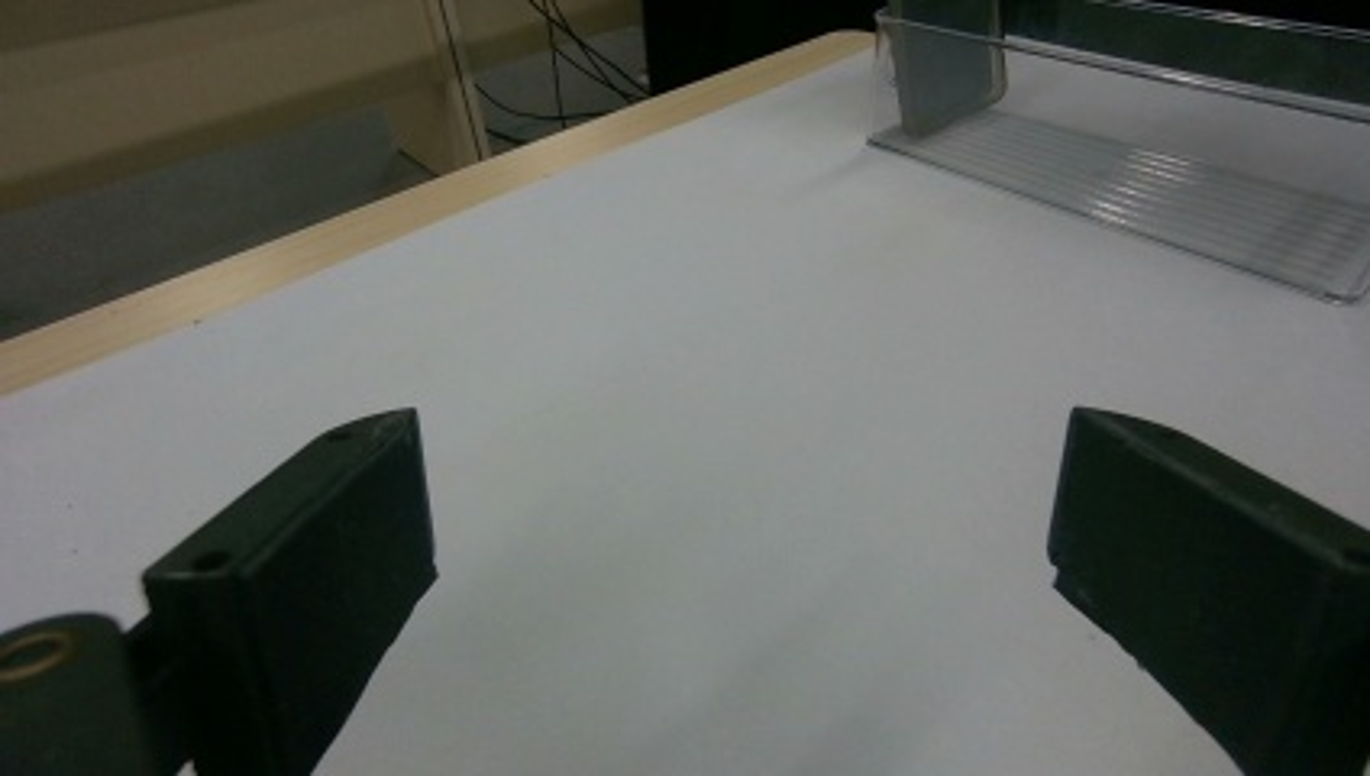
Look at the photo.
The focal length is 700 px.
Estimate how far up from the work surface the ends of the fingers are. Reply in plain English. The tips are 10.8 centimeters up.
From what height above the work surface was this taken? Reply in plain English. It's 19.0 centimeters up.
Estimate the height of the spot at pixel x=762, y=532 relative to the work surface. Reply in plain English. Its height is 0.0 centimeters.
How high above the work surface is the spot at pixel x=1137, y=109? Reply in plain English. It's 5.0 centimeters up.
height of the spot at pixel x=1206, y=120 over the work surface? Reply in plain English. Its height is 5.2 centimeters.
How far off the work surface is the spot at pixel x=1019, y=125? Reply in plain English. Its height is 2.6 centimeters.
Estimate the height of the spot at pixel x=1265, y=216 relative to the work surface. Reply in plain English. Its height is 1.8 centimeters.
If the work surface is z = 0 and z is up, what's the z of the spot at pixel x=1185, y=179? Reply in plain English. Its height is 2.3 centimeters.
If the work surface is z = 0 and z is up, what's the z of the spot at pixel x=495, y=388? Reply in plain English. Its height is 0.0 centimeters.
